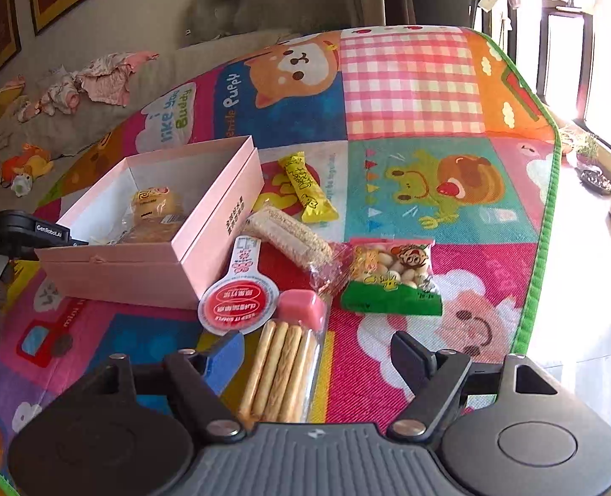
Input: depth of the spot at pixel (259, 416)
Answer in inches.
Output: 5.9
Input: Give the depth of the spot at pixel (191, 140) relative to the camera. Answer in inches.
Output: 18.1
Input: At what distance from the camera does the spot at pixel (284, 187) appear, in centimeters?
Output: 37.6
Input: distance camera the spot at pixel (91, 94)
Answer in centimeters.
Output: 100.9
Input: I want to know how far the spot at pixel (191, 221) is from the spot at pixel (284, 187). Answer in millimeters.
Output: 172
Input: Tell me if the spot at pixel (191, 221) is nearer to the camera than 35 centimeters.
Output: Yep
